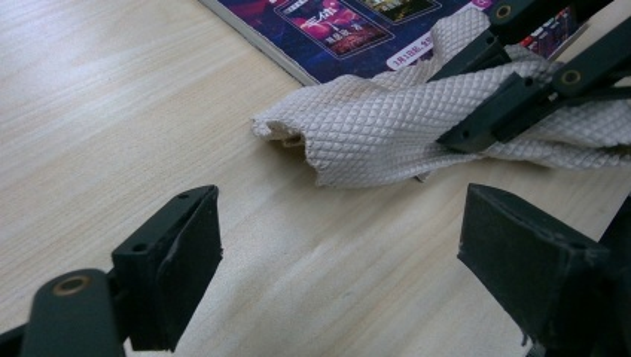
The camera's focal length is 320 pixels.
Work out how far point [179, 146] is from the camera's viewpoint. [m] A rough figure will do.
0.15 meters
Give me the depth of point [530, 265]. [m] A rough figure will do.
0.07 meters
Of point [408, 106] and point [463, 171], which is a longer way from the camera?
Point [463, 171]
Distance of point [329, 61] from the lens (m)? A rough figure will do.
0.17 meters
Depth estimate for point [561, 142], please. [m] A rough figure will do.
0.14 meters
